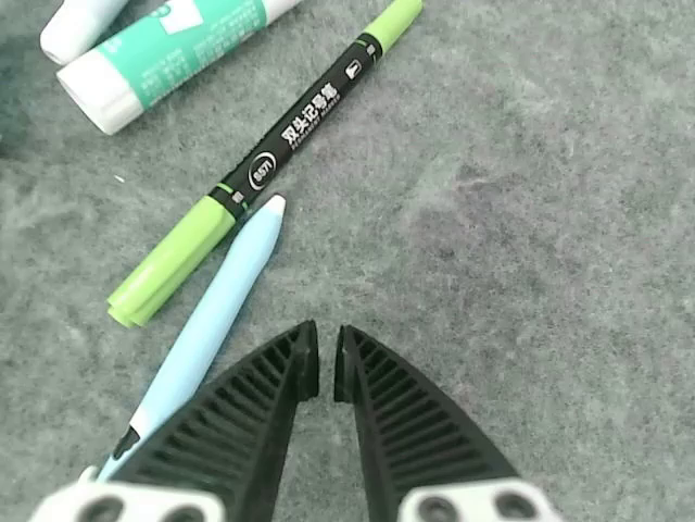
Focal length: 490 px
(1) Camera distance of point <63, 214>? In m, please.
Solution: Roughly 0.139 meters from the viewpoint.
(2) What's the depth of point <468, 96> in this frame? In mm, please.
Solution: That's 169 millimeters.
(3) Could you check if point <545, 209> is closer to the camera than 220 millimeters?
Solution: Yes
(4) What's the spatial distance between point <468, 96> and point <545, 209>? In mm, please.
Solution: About 47 millimeters apart.
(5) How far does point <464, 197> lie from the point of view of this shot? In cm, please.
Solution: Looks like 16.2 centimeters.
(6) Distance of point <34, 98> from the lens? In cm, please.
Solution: That's 14.4 centimeters.
